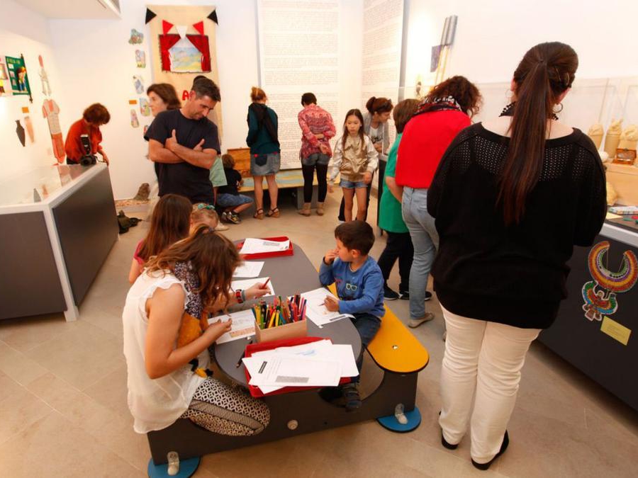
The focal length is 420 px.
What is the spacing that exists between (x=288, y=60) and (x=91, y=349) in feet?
17.2

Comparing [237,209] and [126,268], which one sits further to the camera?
[237,209]

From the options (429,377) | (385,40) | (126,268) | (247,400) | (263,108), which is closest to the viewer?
(247,400)

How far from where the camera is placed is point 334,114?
274 inches

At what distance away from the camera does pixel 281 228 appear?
16.7ft

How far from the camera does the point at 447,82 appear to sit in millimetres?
2375

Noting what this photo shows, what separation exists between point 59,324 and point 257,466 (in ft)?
6.55

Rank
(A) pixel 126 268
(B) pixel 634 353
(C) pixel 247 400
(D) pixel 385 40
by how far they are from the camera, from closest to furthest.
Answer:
(C) pixel 247 400, (B) pixel 634 353, (A) pixel 126 268, (D) pixel 385 40

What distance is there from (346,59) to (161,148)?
4.85 m

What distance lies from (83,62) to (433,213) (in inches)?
237

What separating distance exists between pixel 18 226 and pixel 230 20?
15.7 ft

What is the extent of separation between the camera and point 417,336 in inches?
113

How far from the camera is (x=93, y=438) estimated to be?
6.45ft

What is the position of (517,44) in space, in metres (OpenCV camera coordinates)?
(1.65, -1.63, 3.63)

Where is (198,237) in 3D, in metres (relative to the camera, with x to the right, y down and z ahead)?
(-0.47, -0.01, 1.59)

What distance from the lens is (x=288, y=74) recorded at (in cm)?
652

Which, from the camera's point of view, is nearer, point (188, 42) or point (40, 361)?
point (40, 361)

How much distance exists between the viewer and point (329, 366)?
1571 mm

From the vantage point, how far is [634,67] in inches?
106

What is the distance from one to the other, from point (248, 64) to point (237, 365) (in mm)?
5828

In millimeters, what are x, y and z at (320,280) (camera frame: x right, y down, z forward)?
(6, 230, 2321)

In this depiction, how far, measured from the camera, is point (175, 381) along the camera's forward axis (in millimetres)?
1587

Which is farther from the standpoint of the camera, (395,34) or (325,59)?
(325,59)
